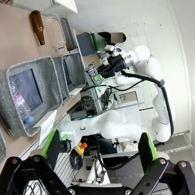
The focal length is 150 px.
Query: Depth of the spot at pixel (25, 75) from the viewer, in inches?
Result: Its depth is about 21.8 inches.
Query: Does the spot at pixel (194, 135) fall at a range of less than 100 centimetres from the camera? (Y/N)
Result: N
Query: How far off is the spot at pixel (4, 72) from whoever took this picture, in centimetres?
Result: The camera is 33.6 centimetres from the spot at pixel (4, 72).
